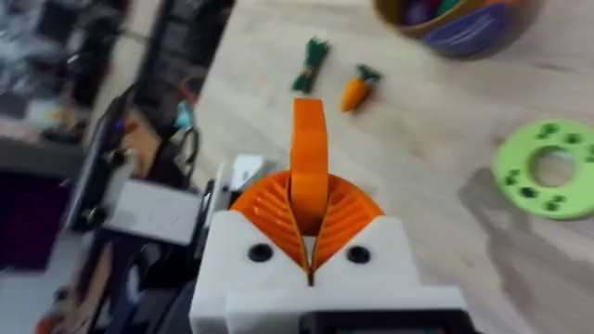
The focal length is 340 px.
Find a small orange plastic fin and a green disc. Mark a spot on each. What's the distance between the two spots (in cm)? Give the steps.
Small orange plastic fin: at (308, 189), depth ≈ 17.3 cm
Green disc: at (563, 202), depth ≈ 28.5 cm
Gap across the image ≈ 21.8 cm
Depth gap = 28.5 - 17.3 = 11.2 cm
Straight-line distance = √(gap across the image² + depth gap²) = √(21.8² + 11.2²) = 24.5 cm
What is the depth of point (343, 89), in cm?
54.0
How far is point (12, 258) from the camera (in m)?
1.631
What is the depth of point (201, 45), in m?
2.563
